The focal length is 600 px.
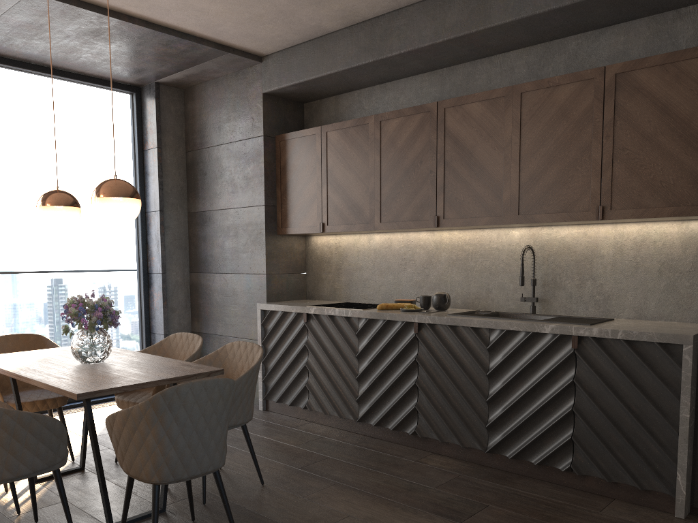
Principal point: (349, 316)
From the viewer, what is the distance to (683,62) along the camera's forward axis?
3.15 meters

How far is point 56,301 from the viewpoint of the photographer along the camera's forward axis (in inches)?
213

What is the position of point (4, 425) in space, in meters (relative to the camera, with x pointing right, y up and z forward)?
(-1.45, -0.46, 2.53)

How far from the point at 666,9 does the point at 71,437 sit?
4885 millimetres

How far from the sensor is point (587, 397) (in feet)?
11.0

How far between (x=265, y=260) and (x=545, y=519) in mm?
3211

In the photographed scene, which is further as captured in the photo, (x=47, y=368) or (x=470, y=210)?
(x=470, y=210)

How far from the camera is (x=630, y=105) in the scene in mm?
3337

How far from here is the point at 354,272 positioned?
526 cm

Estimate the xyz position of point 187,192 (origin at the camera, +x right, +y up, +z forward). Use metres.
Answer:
(-1.62, 1.25, 6.03)

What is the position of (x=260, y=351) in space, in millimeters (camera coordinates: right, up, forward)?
(-526, -204, 3563)

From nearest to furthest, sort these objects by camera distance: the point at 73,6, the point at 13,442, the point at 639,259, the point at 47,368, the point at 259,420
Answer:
1. the point at 13,442
2. the point at 47,368
3. the point at 639,259
4. the point at 73,6
5. the point at 259,420

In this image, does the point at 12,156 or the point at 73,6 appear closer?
the point at 73,6

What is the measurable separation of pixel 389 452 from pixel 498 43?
2.85m

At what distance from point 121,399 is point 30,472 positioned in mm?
1199

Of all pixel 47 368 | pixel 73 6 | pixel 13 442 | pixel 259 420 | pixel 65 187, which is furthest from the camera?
pixel 65 187

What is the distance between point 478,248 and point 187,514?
8.81 feet

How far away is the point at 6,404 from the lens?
2994 mm

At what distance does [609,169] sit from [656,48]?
82cm

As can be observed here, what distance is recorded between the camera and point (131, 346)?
597 centimetres

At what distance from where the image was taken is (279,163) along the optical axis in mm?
5288

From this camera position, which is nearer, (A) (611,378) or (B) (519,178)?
(A) (611,378)

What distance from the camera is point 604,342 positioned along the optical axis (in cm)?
331
